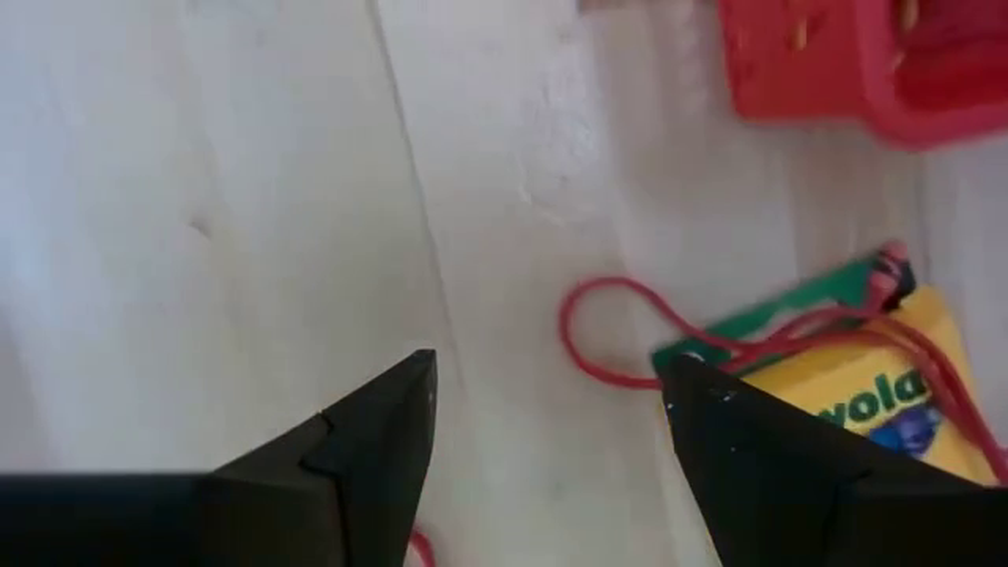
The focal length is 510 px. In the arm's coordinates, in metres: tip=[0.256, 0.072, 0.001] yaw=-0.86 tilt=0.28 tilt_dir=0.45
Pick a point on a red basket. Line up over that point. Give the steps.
Red basket: at (827, 57)
Where the gripper would land: (543, 355)
Gap right in the picture ≈ 0.033 m
Gap up in the picture ≈ 0.055 m
Picture right, in the arm's axes = (cos(yaw), sin(yaw)) = (cos(-0.86), sin(-0.86)) = (0.652, -0.758)
Picture up, in the arm's axes = (-sin(yaw), cos(yaw)) = (0.758, 0.652)
Move = gap right × picture right + gap up × picture up = 0.033 × (0.652, -0.758) + 0.055 × (0.758, 0.652) = (0.063, 0.011) m
Target = tip + move = (0.256, 0.072) + (0.063, 0.011) = (0.319, 0.083) m
Distance to move = √(0.063² + 0.011²) = 0.064 m
Lined up before moving (within 0.02 m)? 0.064 ≥ 0.02, so no
